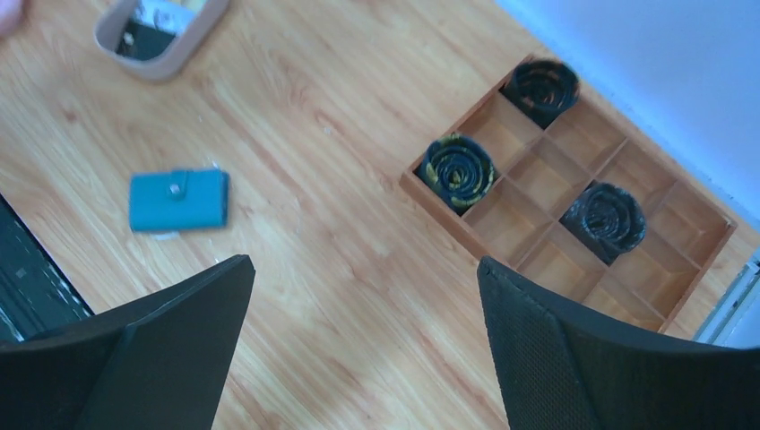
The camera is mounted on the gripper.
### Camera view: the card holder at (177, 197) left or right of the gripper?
Left

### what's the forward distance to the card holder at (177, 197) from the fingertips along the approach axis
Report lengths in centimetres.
22.1 cm

